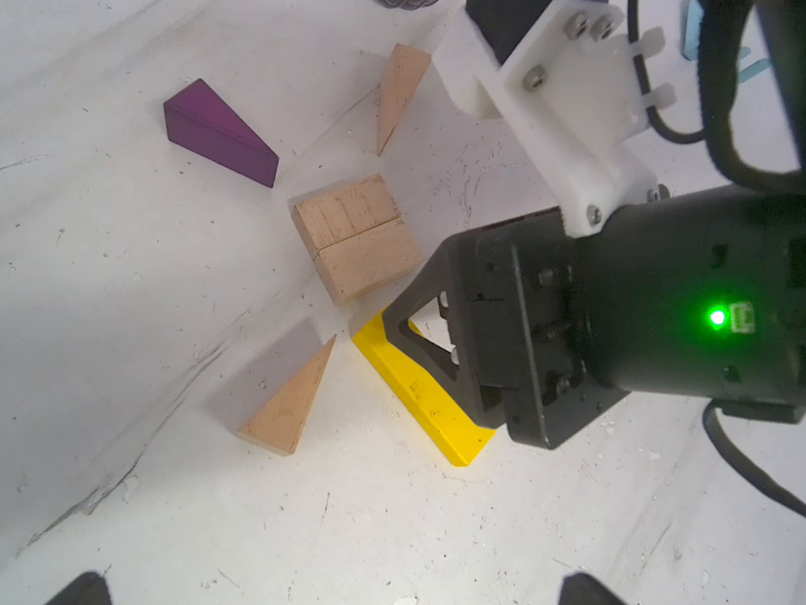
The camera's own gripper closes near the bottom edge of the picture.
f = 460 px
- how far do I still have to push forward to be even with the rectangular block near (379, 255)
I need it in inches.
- 7.5 in
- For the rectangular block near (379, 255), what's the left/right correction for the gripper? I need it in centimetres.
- 2.2 cm right
